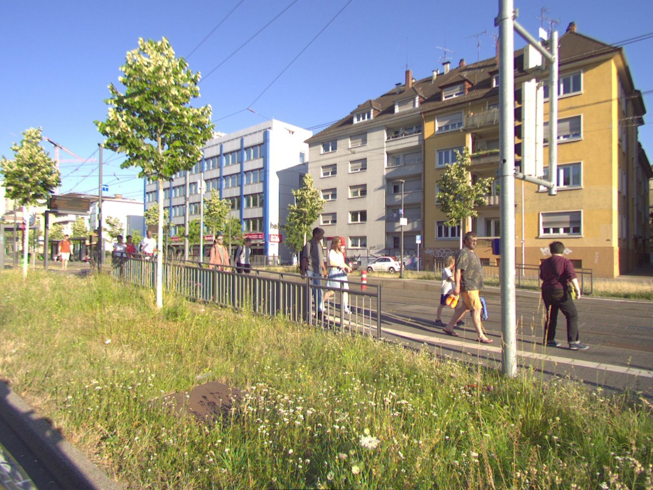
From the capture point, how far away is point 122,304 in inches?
338

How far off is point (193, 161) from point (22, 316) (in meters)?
4.63

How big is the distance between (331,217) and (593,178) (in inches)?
1016

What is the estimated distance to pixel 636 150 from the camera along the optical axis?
3864 cm

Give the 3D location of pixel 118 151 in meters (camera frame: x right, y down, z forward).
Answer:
(-3.65, -1.59, 7.03)

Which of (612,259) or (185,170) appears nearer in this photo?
(185,170)

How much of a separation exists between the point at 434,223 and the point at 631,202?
622 inches

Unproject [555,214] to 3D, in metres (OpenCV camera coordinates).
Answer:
(16.69, -2.16, 30.30)

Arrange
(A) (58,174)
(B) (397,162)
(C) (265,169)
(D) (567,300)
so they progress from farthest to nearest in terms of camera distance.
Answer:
(C) (265,169) > (B) (397,162) > (A) (58,174) > (D) (567,300)

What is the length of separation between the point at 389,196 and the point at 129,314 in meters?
36.4

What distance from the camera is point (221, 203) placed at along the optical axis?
32565 mm

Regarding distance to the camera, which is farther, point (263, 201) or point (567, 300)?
point (263, 201)

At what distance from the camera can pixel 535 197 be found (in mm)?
31039

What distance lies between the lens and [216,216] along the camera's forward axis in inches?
1249

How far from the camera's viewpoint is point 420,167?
4006 cm

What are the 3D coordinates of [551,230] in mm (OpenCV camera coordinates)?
(16553, -1003, 30497)

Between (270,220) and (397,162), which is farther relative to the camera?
(270,220)

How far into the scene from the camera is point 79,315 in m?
7.96

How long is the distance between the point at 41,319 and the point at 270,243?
155 feet

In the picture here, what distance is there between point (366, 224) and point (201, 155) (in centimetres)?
3643

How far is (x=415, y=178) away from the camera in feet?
136

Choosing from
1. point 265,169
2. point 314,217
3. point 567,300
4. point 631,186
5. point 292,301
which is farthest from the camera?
point 265,169

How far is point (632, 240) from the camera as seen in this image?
34.7m
